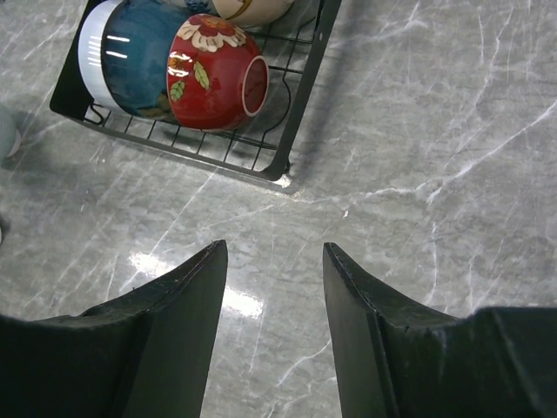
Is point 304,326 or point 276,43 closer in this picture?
point 304,326

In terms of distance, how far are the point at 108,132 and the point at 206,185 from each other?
0.451 feet

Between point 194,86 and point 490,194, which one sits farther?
point 490,194

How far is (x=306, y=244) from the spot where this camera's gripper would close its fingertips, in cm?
23.5

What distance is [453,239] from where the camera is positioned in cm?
34.6

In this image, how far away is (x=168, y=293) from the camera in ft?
0.29

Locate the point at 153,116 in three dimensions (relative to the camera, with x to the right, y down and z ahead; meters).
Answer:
(-0.140, -0.097, 0.364)

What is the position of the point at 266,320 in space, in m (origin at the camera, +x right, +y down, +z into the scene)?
(-0.020, 0.126, 0.382)

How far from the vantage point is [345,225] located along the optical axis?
14.69 inches

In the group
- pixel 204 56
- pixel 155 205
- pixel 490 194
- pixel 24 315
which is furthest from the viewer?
pixel 24 315

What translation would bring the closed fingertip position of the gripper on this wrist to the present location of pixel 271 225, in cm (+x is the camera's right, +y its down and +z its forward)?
(-1.0, 0.2, 24.4)

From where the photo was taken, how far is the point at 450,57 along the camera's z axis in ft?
1.21

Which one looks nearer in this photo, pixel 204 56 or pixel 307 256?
pixel 204 56

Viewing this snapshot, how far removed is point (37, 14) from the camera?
51.9 cm

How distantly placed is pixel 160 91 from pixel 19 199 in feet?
1.04

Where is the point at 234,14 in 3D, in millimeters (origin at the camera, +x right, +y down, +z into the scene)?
(-52, -200, 352)

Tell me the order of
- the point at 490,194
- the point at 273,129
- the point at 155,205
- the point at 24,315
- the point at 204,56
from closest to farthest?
the point at 204,56
the point at 490,194
the point at 273,129
the point at 155,205
the point at 24,315

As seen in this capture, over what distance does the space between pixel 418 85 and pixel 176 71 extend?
253 millimetres

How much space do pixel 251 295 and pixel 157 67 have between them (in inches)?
10.07

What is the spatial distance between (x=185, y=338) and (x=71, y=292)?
1.456 feet

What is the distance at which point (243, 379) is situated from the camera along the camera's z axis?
380 millimetres

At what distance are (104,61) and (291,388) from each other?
382 millimetres

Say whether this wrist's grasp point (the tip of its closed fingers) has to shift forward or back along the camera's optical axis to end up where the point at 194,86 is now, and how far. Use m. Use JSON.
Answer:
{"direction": "forward", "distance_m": 0.159}

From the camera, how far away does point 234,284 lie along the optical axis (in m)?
0.40

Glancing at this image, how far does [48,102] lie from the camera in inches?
19.48

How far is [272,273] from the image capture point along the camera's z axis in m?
0.39

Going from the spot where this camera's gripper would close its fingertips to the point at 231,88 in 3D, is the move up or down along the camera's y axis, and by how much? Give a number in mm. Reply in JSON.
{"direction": "up", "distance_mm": 128}
